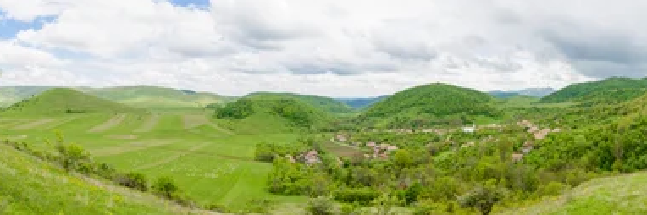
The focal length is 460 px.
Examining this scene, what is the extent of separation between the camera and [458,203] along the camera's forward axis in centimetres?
7006

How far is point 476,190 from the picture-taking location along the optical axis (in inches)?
2709

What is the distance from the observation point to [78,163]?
71734mm

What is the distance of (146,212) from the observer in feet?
84.0

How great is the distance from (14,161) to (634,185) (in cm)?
4011

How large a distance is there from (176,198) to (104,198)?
4389cm

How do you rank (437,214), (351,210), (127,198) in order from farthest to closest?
1. (351,210)
2. (437,214)
3. (127,198)

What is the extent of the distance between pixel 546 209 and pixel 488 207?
4056cm

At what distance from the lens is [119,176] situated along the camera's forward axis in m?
73.1

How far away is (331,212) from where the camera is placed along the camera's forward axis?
6571cm

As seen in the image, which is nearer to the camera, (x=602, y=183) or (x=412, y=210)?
(x=602, y=183)

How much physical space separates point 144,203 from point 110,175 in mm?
47847

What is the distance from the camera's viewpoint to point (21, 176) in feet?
84.4

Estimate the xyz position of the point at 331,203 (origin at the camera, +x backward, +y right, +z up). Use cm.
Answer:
(-6464, 139, -1358)

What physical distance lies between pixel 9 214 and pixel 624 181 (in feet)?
117

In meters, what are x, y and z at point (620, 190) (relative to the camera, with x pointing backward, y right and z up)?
(-26.05, 18.17, -5.07)

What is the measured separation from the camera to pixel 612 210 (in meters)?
21.0

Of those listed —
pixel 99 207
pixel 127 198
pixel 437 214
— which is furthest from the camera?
pixel 437 214

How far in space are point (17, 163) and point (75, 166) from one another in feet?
125

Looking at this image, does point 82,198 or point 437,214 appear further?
point 437,214

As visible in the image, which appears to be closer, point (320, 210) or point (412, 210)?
point (320, 210)

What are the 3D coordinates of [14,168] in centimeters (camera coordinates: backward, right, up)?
(-2849, -1748, -350)

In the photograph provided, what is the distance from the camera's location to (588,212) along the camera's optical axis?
21.8m
